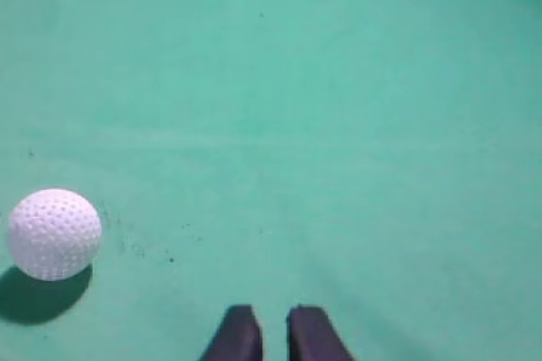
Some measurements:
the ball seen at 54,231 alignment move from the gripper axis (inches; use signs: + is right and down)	[-3.4, 3.1]
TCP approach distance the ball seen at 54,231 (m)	0.157
